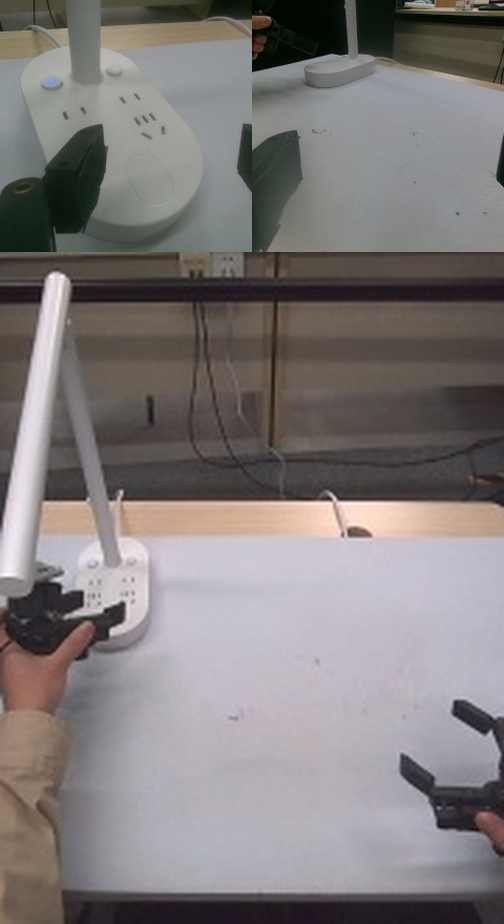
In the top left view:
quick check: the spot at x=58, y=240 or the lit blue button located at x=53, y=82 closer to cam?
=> Of the lit blue button located at x=53, y=82 and the spot at x=58, y=240, the one nearer the lens is the spot at x=58, y=240.
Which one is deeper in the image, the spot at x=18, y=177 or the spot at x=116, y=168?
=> Of the two, the spot at x=116, y=168 and the spot at x=18, y=177, the farther is the spot at x=18, y=177.
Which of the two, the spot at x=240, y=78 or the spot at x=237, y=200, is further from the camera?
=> As for the spot at x=240, y=78 and the spot at x=237, y=200, the farther away is the spot at x=240, y=78.
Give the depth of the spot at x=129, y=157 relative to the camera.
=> The estimated depth of the spot at x=129, y=157 from the camera is 144 millimeters.
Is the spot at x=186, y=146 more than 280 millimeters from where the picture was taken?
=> no
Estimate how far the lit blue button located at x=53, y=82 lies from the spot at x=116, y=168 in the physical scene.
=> The straight-line distance between the spot at x=116, y=168 and the lit blue button located at x=53, y=82 is 88 millimeters.
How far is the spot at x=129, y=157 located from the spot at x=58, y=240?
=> Straight-line distance, the spot at x=129, y=157 to the spot at x=58, y=240: 63 millimeters.
